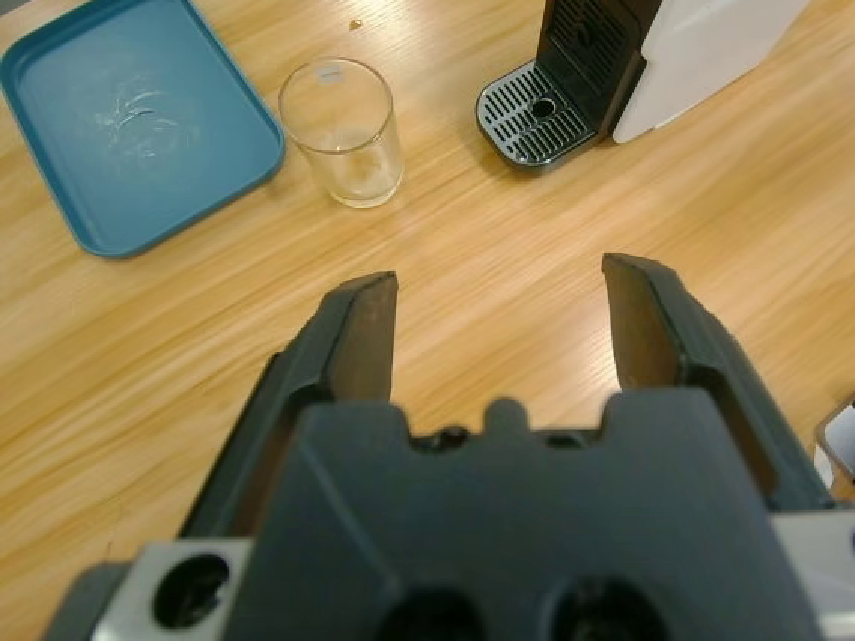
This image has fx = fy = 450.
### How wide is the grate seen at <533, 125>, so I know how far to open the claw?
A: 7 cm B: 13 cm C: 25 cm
A

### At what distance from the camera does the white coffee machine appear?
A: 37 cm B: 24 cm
B

